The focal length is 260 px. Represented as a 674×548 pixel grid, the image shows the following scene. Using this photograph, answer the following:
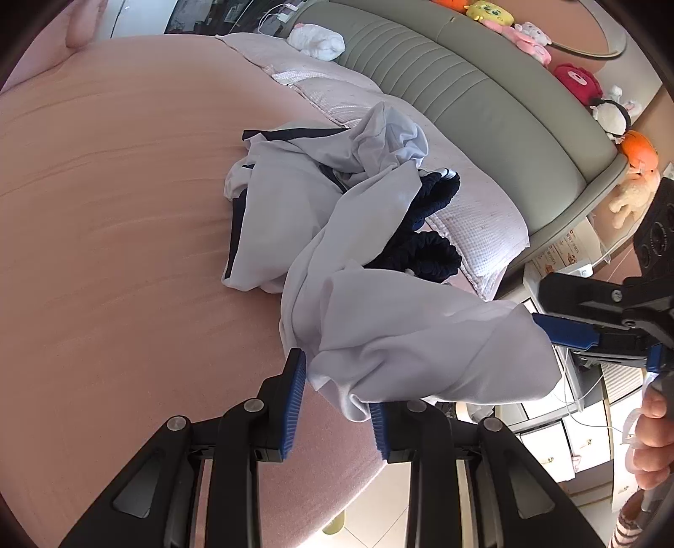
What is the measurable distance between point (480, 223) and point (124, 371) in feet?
1.409

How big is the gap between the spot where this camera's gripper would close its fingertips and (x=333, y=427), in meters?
0.049

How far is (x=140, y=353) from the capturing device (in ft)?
0.342

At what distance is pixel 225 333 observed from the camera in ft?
0.449

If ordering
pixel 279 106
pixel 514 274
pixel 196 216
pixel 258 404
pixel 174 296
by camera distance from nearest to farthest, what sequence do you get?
pixel 258 404
pixel 174 296
pixel 196 216
pixel 279 106
pixel 514 274

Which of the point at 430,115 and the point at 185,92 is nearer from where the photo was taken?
the point at 185,92

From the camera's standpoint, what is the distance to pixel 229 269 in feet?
0.479

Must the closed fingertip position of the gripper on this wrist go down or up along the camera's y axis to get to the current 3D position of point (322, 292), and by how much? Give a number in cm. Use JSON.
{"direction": "up", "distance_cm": 3.3}

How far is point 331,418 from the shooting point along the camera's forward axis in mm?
142

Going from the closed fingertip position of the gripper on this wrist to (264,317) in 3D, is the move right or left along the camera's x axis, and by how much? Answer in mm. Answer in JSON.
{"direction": "left", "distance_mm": 43}

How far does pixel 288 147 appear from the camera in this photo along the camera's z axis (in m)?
0.193

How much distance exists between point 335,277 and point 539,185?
724 millimetres

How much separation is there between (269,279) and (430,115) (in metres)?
0.774

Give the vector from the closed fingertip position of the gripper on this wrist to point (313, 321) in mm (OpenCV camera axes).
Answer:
(-9, -21, -23)

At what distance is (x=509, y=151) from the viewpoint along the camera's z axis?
0.511 meters

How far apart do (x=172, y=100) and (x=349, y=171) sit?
0.954ft

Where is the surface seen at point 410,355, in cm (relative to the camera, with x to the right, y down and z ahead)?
(2.5, 2.2, 8.1)

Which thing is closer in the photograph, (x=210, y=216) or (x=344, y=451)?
(x=344, y=451)

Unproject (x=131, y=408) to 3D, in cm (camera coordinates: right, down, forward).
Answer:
(-10.0, 5.9, 8.7)

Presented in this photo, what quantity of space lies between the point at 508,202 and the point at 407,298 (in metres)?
0.570

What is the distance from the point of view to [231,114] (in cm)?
27.5

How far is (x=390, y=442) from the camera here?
64 millimetres

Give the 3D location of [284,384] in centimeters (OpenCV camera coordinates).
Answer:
(-1.7, 3.3, 8.3)

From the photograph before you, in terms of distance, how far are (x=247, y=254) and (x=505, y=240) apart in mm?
423

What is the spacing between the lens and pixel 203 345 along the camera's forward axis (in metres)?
0.126

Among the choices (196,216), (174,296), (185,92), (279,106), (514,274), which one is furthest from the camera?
(514,274)

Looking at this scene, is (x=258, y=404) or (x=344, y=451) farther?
(x=344, y=451)
